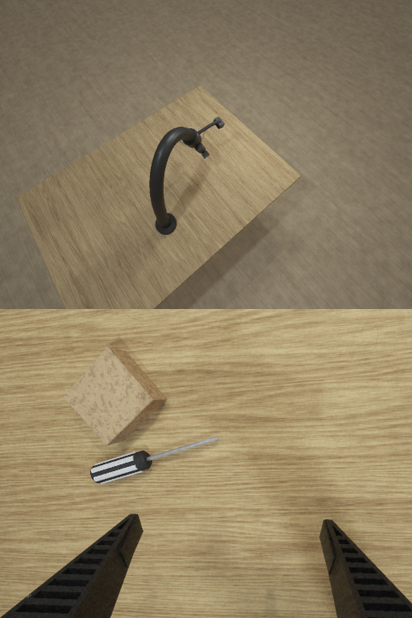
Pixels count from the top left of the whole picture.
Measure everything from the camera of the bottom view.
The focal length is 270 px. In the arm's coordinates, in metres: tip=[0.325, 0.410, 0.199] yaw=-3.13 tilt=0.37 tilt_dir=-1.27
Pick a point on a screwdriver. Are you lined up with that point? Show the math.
Screwdriver: pixel (134, 462)
Where the gripper would land: (255, 462)
Error right in the picture ≈ -0.122 m
Error up in the picture ≈ -0.003 m
Picture right, in the arm's axes = (cos(yaw), sin(yaw)) = (cos(-3.13), sin(-3.13)) = (-1.000, -0.012)
Picture up, in the arm's axes = (-sin(yaw), cos(yaw)) = (0.012, -1.000)
Move = error right · picture right + error up · picture up = -0.122 · (-1.000, -0.012) + (-0.003) · (0.012, -1.000) = (0.122, 0.004) m
New position = tip + move = (0.325, 0.410) + (0.122, 0.004) = (0.447, 0.414) m
Distance to move = √(0.122² + 0.004²) = 0.122 m
Lined up (within 0.02 m)? 0.122 ≥ 0.02, so no
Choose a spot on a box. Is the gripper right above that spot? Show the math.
Box: pixel (114, 396)
Where the gripper would land: (255, 462)
Error right in the picture ≈ -0.129 m
Error up in the picture ≈ 0.065 m
Picture right, in the arm's axes = (cos(yaw), sin(yaw)) = (cos(-3.13), sin(-3.13)) = (-1.000, -0.012)
Picture up, in the arm's axes = (-sin(yaw), cos(yaw)) = (0.012, -1.000)
Move = error right · picture right + error up · picture up = -0.129 · (-1.000, -0.012) + 0.065 · (0.012, -1.000) = (0.130, -0.063) m
New position = tip + move = (0.325, 0.410) + (0.130, -0.063) = (0.455, 0.347) m
Distance to move = √(0.130² + (-0.063)²) = 0.144 m
Lined up (within 0.02 m)? 0.144 ≥ 0.02, so no
